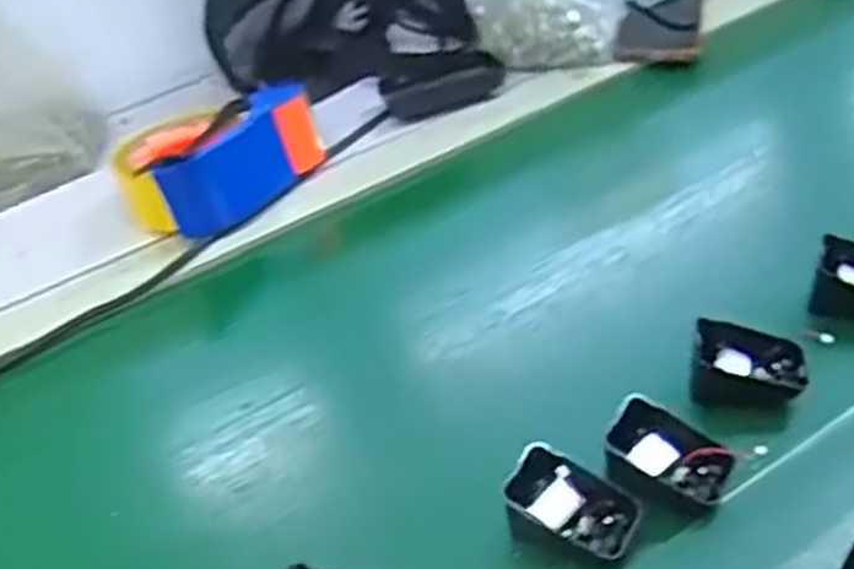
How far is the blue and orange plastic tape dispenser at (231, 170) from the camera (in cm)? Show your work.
Endpoints: (127, 201), (319, 134)
Real span ≈ 16.1 cm
Span in pixels = √((319 - 127)² + (201 - 134)²) = 203 px
Focal length ≈ 970 px
Depth = focal length · real span / span in pixels = 970 · 16.1 / 203 = 76.9 cm
